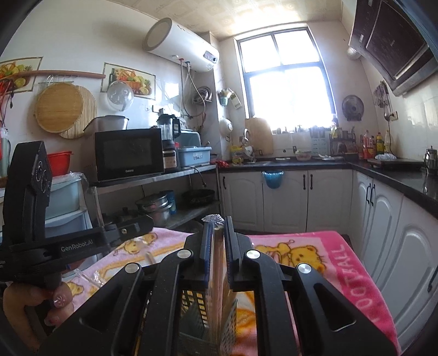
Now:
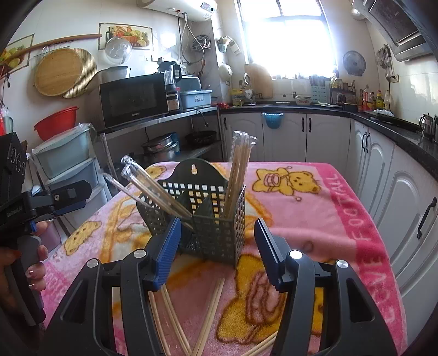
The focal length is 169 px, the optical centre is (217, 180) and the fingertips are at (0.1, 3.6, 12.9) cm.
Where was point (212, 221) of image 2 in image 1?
[196, 341]
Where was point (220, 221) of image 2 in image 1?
[205, 343]
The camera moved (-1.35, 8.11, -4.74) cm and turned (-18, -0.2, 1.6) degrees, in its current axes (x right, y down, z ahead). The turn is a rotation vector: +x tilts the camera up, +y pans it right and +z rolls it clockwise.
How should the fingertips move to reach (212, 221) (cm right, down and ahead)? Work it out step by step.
In image 1: (196, 341)
Lens distortion: too large to triangulate
Estimated depth ≈ 22.3 cm
Right of the camera ≈ -0.6 cm
Down from the camera ≈ 5.6 cm
Offset = (right, down, depth) − fingertips = (-0.6, 5.6, 22.3) − (0.1, 3.6, 12.9) = (-0.7, 2.0, 9.4) cm
Between the fingers? no
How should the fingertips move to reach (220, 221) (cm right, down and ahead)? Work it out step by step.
In image 1: (205, 343)
Lens distortion: too large to triangulate
Estimated depth ≈ 21.8 cm
Right of the camera ≈ 0.4 cm
Down from the camera ≈ 5.5 cm
Offset = (right, down, depth) − fingertips = (0.4, 5.5, 21.8) − (0.1, 3.6, 12.9) = (0.3, 1.9, 8.9) cm
Between the fingers? no
